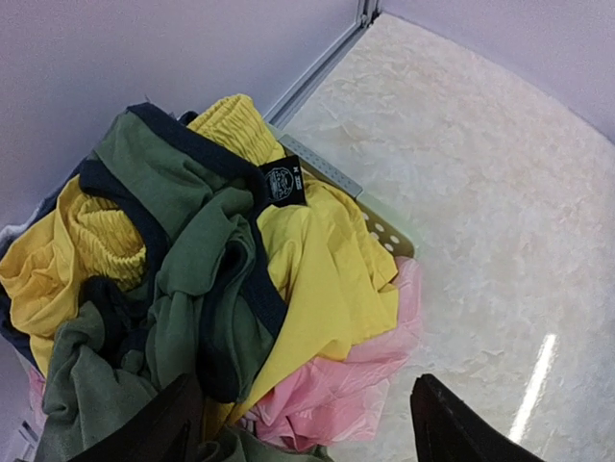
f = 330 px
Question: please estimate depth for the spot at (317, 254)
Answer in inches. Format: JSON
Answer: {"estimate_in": 7.2}

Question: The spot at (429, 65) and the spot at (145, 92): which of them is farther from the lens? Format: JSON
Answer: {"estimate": "spot at (429, 65)"}

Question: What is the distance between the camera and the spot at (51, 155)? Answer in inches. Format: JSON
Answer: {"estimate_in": 6.9}

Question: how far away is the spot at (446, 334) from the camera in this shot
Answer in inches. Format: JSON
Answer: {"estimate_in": 11.1}

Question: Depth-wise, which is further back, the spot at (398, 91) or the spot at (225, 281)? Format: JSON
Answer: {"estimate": "spot at (398, 91)"}

